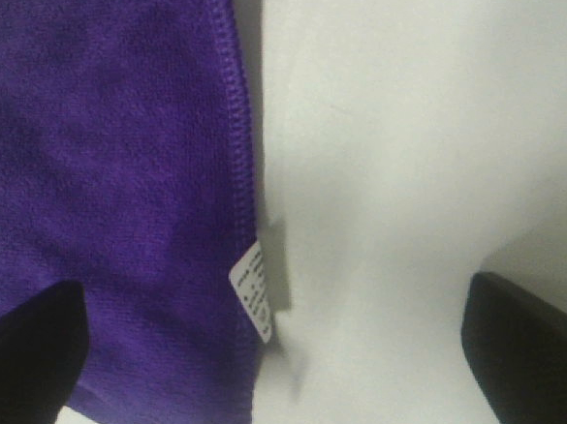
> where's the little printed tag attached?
On the stitched edge of the cloth
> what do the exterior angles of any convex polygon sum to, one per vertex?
They always add up to 360 degrees.
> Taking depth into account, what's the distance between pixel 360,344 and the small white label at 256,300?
About 2.9 centimetres apart.
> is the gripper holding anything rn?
No, nothing between the fingers
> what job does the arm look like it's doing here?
It looks like it's handling a piece of fabric, perhaps to grasp or fold it.
